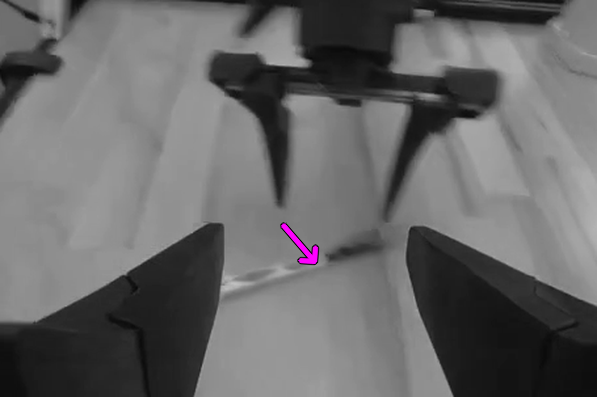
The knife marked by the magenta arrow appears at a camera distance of 30.4 cm.
